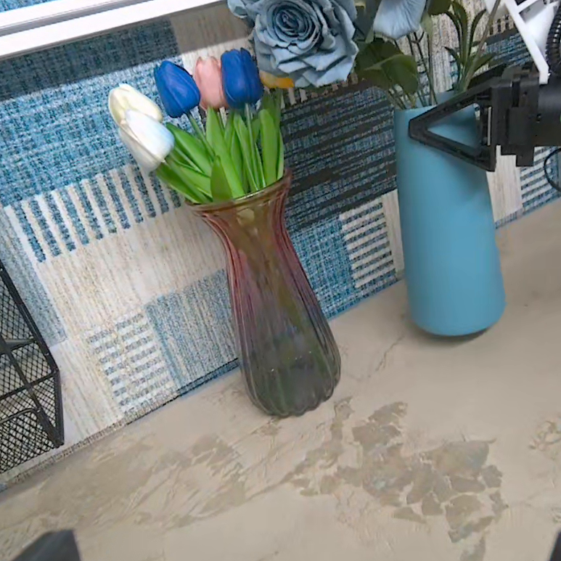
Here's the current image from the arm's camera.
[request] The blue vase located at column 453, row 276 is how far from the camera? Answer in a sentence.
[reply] The blue vase located at column 453, row 276 is at a depth of 48.9 centimeters.
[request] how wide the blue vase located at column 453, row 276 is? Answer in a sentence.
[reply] The real-world width of the blue vase located at column 453, row 276 is close to 9.1 centimeters.
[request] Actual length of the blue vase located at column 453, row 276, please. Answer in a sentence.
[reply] Based on the photo, the length of the blue vase located at column 453, row 276 is estimated at 18.1 centimeters.
